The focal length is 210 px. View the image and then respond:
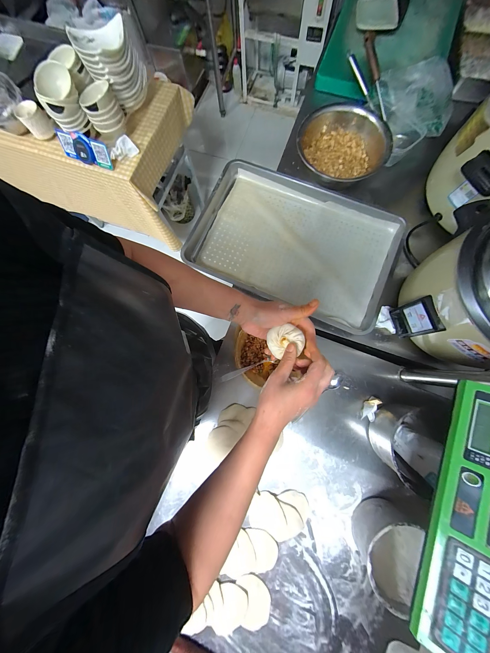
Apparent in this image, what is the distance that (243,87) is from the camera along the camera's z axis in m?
1.737

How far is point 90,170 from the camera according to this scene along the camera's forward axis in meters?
0.881

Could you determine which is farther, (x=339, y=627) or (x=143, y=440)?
(x=339, y=627)

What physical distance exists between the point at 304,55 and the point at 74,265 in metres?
2.196

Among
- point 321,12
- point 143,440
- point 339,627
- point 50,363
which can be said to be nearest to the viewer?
point 50,363

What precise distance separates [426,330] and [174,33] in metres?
2.475

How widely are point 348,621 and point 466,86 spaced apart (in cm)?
156.6

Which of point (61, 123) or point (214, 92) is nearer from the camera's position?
point (61, 123)

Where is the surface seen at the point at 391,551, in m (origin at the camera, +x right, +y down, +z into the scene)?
(0.329, 0.507, 0.480)

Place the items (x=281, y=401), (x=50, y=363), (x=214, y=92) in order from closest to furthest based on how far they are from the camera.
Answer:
(x=50, y=363), (x=281, y=401), (x=214, y=92)

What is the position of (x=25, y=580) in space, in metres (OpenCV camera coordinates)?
(-0.126, 0.146, 0.122)

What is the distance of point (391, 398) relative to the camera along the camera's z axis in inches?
24.61

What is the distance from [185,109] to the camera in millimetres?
1015

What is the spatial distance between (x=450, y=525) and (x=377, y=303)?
48.7 cm

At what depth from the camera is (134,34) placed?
1462 mm

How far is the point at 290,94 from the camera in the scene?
163.3cm

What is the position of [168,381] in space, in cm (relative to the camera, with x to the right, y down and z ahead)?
(-8.8, 6.4, 24.5)

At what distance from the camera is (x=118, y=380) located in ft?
0.647

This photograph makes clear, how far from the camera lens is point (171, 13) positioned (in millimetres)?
1419

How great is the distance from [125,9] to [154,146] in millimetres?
1465

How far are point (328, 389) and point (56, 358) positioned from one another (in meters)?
0.587

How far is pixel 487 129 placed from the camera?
471mm

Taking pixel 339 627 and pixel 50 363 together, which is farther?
pixel 339 627
